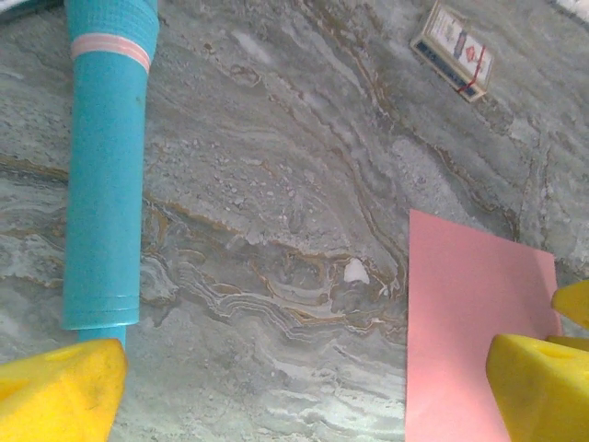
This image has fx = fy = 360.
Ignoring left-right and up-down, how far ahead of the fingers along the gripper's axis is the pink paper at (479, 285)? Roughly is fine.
191 millimetres
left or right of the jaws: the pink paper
right
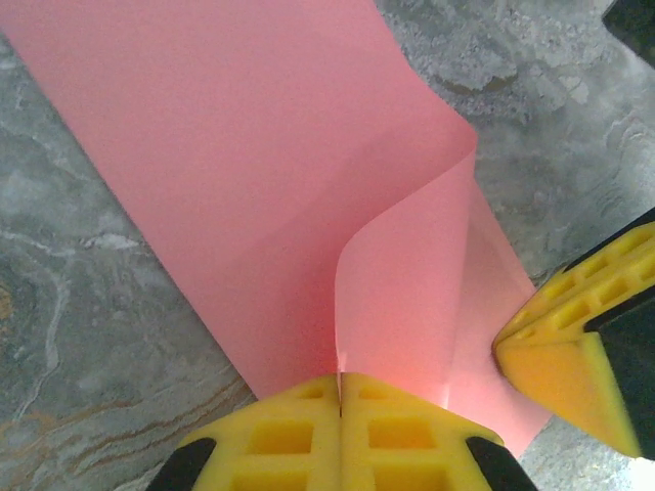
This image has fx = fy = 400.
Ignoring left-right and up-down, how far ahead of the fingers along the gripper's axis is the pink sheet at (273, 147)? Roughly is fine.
42 millimetres
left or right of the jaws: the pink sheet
left
